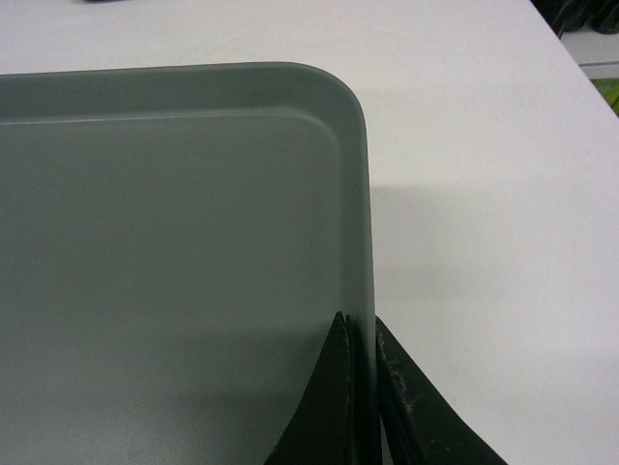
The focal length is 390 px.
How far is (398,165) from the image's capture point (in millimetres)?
252

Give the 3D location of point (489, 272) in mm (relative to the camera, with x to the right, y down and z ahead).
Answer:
(93, 17, 204)

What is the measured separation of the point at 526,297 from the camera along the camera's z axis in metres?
0.194

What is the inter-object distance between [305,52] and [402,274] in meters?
0.228

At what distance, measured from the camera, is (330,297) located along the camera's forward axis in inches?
4.43

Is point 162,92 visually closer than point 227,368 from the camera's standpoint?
No

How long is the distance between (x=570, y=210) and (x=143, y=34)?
39.2 cm

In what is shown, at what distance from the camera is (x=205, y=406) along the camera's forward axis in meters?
0.100

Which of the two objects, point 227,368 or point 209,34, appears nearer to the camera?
point 227,368

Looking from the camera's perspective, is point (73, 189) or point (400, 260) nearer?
point (73, 189)

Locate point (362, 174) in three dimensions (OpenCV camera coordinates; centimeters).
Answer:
(1.4, -2.0, 11.8)

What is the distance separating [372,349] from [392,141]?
20.6cm

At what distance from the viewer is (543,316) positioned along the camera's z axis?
0.188 m

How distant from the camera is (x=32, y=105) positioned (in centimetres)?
14.9

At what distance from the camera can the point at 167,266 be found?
11.6 cm

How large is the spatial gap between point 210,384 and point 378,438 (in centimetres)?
4.5

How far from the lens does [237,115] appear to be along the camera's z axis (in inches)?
5.84
